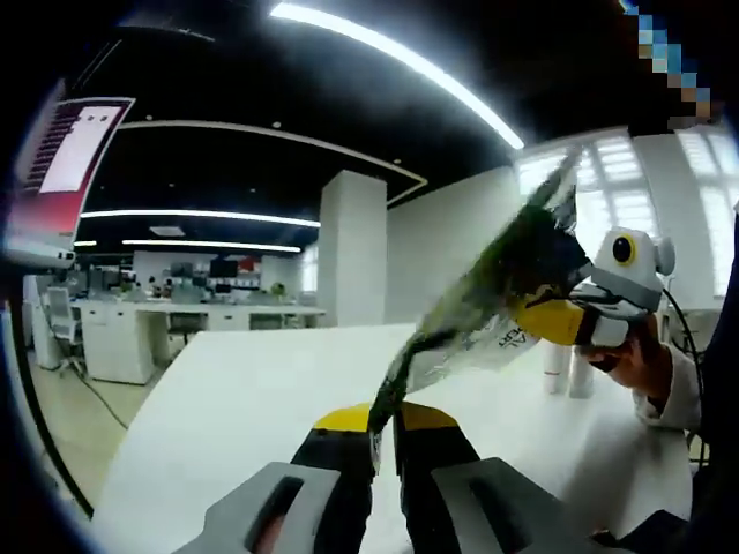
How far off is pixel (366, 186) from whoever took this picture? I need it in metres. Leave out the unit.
3.071

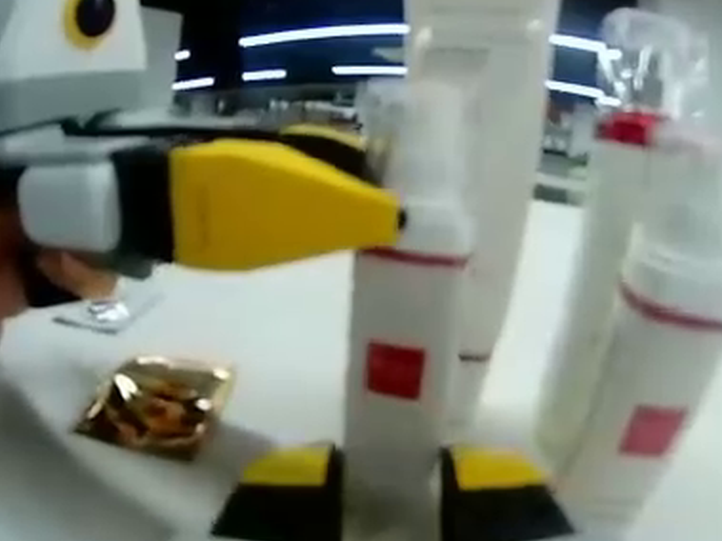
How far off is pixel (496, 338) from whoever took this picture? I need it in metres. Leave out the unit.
0.139

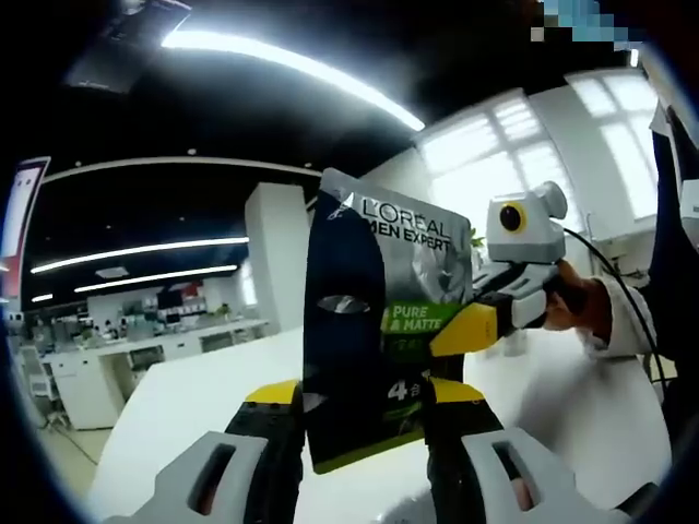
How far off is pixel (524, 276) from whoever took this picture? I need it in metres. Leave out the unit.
0.153

